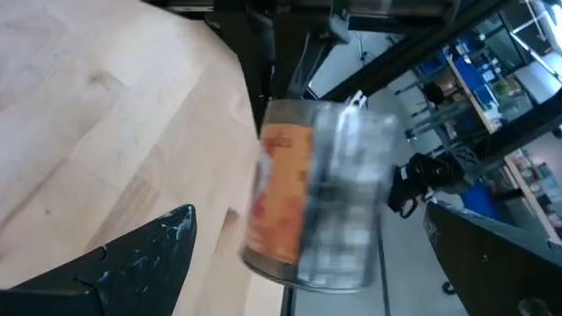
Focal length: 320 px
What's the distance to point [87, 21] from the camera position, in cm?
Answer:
30.7 cm from the camera.
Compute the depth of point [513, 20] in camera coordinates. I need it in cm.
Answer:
Roughly 472.3 cm from the viewpoint.
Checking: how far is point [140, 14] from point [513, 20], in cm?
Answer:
Just about 592.9 cm.
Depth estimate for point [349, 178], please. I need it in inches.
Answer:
5.9 in or so.
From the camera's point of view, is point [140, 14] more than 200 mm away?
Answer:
Yes
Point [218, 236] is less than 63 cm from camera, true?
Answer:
Yes
